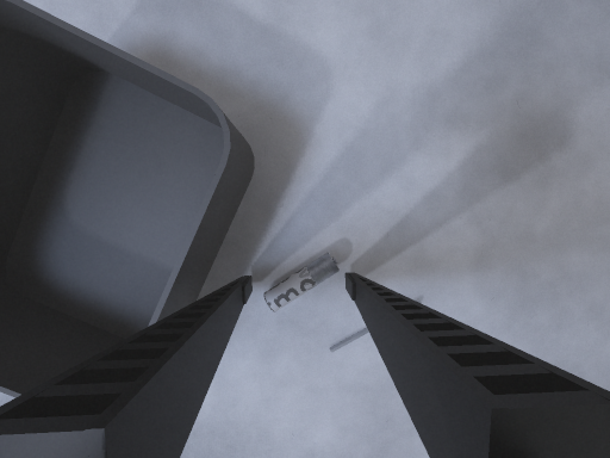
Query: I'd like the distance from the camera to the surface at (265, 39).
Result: around 0.149 m
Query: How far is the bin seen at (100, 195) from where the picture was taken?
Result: around 0.152 m
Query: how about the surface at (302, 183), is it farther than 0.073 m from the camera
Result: yep
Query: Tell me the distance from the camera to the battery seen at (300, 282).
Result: around 0.150 m
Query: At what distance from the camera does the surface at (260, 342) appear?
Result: around 0.168 m
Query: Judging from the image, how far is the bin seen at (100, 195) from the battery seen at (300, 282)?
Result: around 0.138 m
